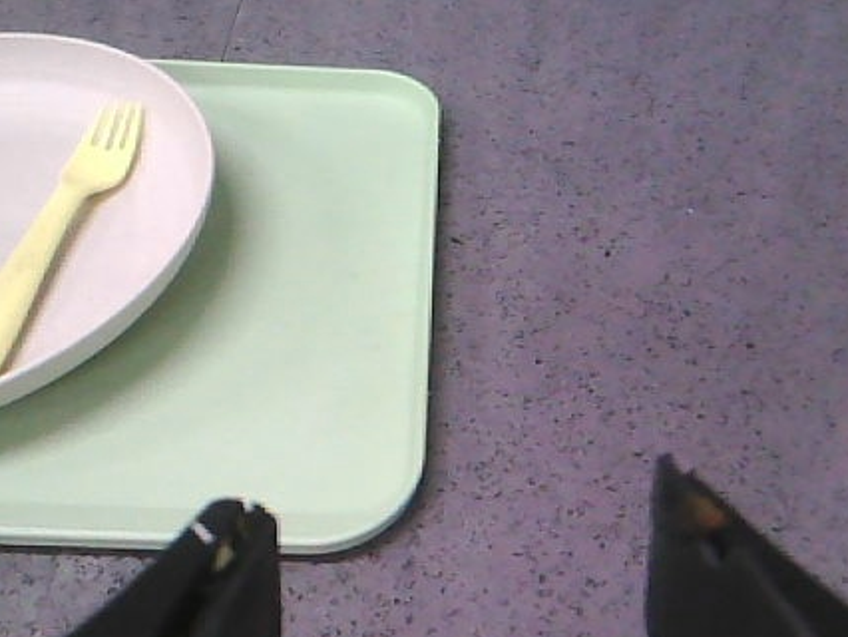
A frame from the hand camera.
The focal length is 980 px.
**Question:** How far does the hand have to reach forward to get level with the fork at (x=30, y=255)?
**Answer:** 27.1 centimeters

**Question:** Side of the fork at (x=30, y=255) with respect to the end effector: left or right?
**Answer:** left

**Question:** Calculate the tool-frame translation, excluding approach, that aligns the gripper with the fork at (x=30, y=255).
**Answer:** 16.6 centimeters left / 5.2 centimeters down

